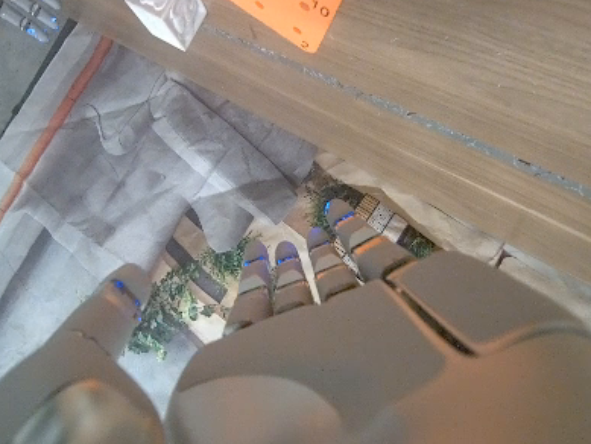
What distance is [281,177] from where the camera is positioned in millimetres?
669

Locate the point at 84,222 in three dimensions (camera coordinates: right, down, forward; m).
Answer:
(-0.472, 0.001, 0.736)

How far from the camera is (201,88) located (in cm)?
73.7

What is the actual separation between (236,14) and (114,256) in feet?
1.844

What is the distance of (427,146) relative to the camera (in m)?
0.401

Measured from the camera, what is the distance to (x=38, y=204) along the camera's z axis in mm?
779

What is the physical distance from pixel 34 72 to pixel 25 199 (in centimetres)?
32.5

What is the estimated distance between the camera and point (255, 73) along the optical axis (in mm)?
489

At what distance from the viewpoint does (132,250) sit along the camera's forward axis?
28.57 inches

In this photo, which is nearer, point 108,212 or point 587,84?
point 587,84

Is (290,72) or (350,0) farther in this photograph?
(290,72)

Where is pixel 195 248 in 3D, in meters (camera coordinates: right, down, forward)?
(-0.203, 0.049, 0.674)

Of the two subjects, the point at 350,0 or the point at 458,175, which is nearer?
the point at 350,0

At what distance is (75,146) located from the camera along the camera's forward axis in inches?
31.05

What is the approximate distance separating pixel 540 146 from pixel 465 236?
0.991ft

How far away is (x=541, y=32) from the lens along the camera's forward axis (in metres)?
0.198

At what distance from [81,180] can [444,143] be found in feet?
2.485
